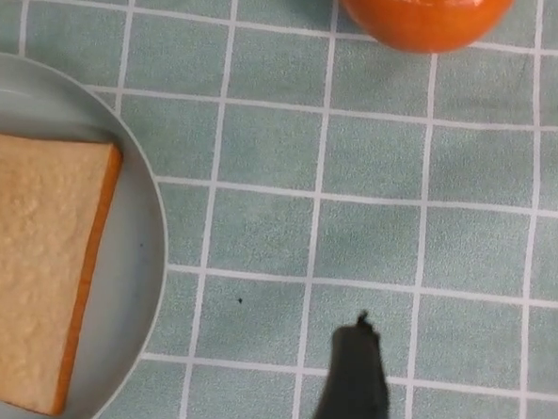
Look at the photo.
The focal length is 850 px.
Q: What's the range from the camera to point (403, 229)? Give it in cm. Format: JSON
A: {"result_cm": 38.3}
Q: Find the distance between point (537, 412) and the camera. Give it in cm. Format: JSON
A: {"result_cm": 37.1}
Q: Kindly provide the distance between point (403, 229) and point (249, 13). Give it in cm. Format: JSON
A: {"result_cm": 12.6}
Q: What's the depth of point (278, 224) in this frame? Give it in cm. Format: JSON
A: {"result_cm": 38.8}
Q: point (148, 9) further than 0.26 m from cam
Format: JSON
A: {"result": true}
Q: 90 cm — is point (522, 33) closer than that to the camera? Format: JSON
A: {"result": true}
